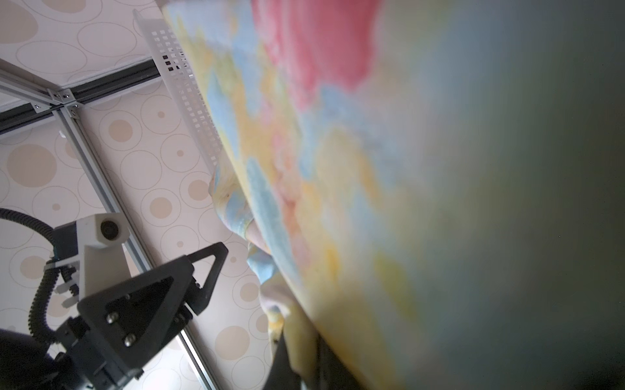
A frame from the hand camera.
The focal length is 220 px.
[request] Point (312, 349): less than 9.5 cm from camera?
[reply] yes
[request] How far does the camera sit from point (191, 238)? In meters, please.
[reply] I'd estimate 0.650 m.
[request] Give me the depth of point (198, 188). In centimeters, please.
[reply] Close to 64.8 cm.
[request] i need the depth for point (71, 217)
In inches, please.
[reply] It's roughly 23.1 in from the lens.
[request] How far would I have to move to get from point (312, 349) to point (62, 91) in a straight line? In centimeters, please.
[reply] Roughly 82.6 cm in a straight line.
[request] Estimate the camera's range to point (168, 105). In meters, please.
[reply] About 0.622 m from the camera.
